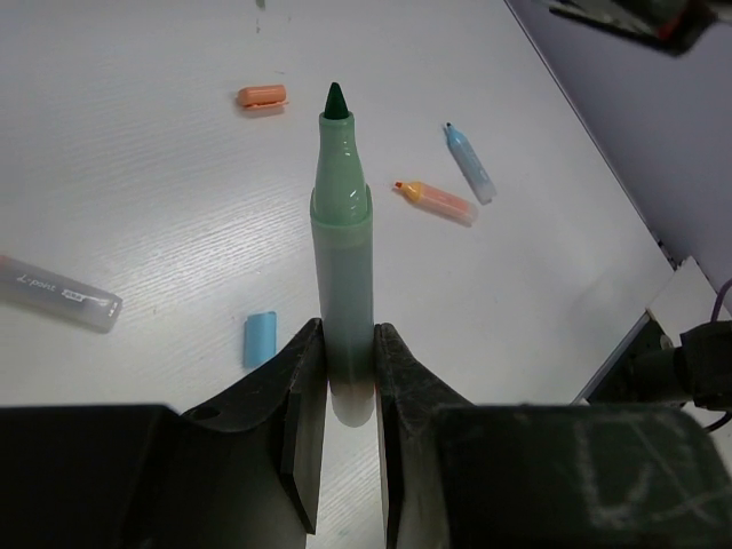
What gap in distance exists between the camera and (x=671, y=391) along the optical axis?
497mm

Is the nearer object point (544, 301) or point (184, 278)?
point (184, 278)

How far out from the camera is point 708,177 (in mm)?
656

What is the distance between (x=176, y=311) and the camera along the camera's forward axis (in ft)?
1.071

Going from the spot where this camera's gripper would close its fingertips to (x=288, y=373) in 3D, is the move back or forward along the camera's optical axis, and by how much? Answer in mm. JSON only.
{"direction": "back", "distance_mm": 53}

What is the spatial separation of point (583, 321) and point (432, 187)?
257 millimetres

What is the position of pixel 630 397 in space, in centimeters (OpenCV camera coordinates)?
(31.1, 13.8, 52.7)

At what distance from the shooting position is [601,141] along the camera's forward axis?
73.8 centimetres

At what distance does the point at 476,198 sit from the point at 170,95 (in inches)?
13.10

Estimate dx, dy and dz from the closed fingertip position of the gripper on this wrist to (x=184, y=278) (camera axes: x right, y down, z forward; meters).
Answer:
(-0.133, -0.018, 0.187)

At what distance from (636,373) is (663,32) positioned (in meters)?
0.559

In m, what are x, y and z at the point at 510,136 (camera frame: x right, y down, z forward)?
(0.187, -0.191, 0.590)

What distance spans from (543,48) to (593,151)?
205 mm

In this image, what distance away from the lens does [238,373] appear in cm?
33.4

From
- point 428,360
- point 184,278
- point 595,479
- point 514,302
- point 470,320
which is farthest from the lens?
point 514,302

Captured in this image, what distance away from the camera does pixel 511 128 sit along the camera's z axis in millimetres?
598

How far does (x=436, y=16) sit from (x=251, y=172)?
0.385m

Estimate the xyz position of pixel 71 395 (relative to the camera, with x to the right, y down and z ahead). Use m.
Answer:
(-0.189, 0.072, 0.281)

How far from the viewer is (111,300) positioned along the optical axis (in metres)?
0.302

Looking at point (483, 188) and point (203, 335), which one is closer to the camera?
point (203, 335)

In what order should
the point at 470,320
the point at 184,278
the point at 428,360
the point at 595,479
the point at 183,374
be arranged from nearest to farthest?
the point at 595,479 → the point at 183,374 → the point at 184,278 → the point at 428,360 → the point at 470,320

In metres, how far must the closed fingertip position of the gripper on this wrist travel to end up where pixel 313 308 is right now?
0.234

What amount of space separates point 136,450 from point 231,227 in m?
0.353

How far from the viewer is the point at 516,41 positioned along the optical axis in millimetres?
677

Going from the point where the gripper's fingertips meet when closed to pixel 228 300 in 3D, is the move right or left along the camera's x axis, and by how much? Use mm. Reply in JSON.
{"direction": "left", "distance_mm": 104}

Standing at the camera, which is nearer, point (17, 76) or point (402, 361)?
point (402, 361)

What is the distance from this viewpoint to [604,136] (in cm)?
73.1
